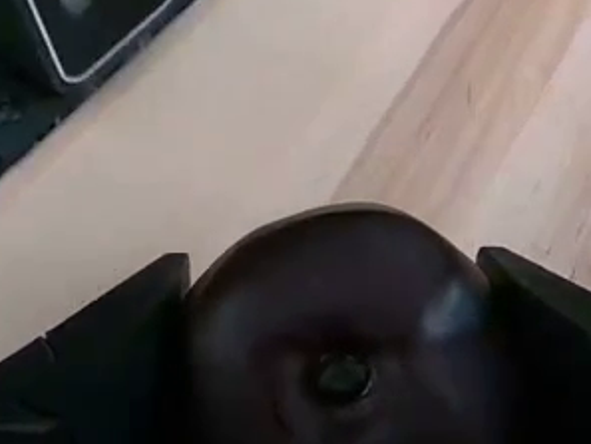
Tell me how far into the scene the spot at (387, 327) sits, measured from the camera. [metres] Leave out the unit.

0.080

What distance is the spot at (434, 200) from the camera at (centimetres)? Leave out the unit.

15.5

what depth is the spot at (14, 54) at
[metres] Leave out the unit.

0.139

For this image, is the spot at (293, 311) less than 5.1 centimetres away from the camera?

No

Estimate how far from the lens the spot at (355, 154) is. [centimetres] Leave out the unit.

16.0

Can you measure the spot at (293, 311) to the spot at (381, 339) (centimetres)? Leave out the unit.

1.1

